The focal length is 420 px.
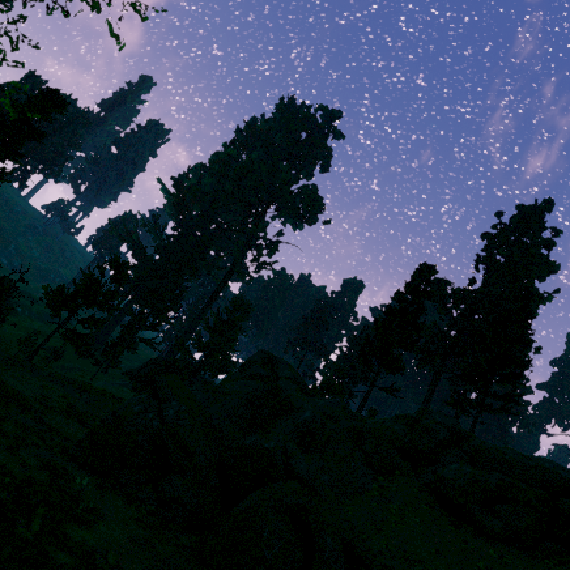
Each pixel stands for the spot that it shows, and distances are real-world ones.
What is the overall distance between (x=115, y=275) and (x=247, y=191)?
40.1 meters

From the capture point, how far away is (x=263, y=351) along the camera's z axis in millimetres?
38130

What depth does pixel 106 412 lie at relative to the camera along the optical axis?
31615 mm

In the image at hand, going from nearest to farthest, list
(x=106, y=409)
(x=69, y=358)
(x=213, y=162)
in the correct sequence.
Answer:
1. (x=106, y=409)
2. (x=69, y=358)
3. (x=213, y=162)

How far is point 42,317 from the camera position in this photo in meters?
64.2

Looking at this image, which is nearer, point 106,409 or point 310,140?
point 106,409

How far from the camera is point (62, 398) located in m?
27.1

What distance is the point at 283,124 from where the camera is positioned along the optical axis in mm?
71827

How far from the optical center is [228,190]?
69753mm

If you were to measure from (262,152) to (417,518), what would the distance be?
61.0 m

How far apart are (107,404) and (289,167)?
163ft

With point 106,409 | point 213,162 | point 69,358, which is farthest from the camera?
point 213,162

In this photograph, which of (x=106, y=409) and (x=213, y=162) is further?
(x=213, y=162)

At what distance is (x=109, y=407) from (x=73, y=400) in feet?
12.0

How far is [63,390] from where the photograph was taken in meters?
30.6

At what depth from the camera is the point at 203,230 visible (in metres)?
69.8

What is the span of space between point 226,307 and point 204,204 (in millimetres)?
24328

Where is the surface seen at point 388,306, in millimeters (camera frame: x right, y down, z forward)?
(9449, 1871, 39567)

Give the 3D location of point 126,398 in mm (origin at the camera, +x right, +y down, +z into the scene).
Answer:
(-14836, 10439, 38439)

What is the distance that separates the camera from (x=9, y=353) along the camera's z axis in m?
43.4

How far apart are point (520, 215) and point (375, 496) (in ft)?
170

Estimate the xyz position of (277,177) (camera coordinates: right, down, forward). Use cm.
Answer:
(-127, -1751, 6666)
